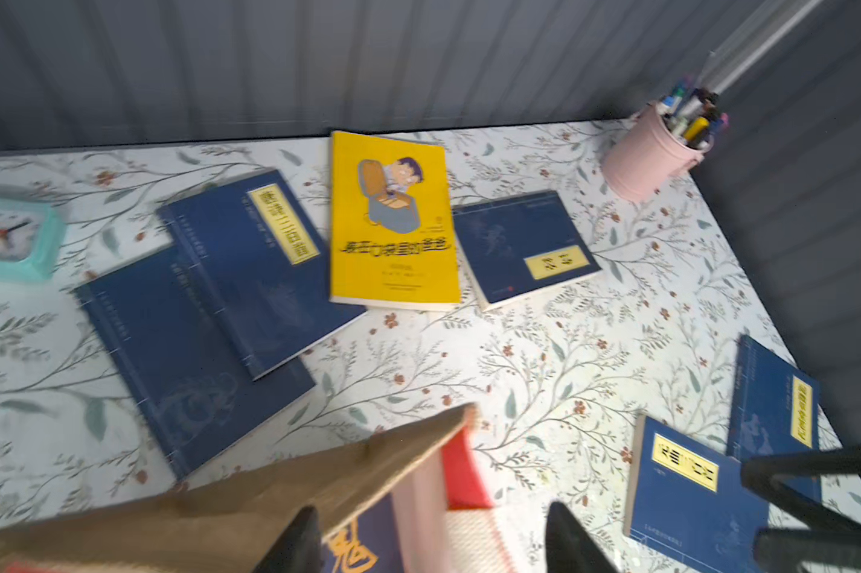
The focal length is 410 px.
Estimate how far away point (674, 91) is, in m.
0.548
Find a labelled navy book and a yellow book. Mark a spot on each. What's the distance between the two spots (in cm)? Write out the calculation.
Labelled navy book: at (521, 245), depth ≈ 52.7 cm
Yellow book: at (392, 237), depth ≈ 46.6 cm
Offset in the image plane ≈ 16.2 cm
Depth offset = 52.7 − 46.6 = 6.1 cm
Straight-line distance = √(offset in the image plane² + depth offset²) = √(16.2² + 6.1²) = 17.3 cm
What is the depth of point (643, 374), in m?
0.527
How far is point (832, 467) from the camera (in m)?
0.185
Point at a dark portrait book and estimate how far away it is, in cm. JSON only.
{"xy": [774, 393], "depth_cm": 56.8}
